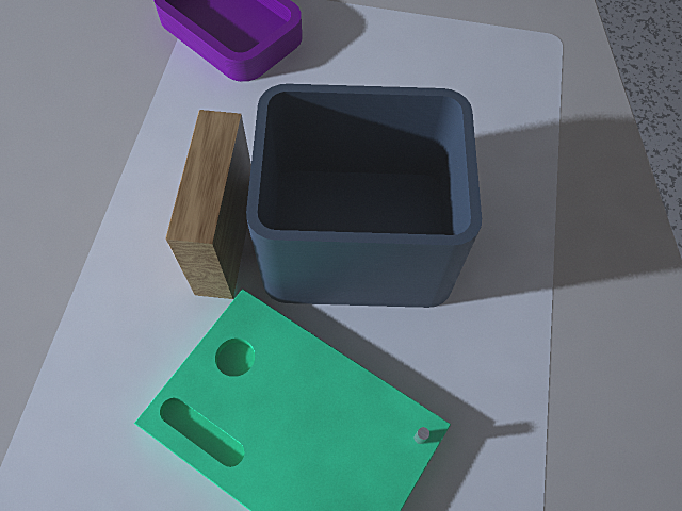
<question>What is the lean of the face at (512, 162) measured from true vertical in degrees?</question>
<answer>90°</answer>
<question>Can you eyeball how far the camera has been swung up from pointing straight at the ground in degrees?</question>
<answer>26°</answer>
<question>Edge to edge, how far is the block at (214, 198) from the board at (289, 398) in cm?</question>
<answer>0.4 cm</answer>
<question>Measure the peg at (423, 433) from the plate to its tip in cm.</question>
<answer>1.3 cm</answer>
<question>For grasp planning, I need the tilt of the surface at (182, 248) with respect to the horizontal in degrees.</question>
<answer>90°</answer>
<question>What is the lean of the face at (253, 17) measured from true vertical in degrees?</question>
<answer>90°</answer>
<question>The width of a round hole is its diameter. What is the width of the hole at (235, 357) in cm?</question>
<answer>2.1 cm</answer>
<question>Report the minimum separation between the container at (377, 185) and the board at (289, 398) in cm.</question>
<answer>0.7 cm</answer>
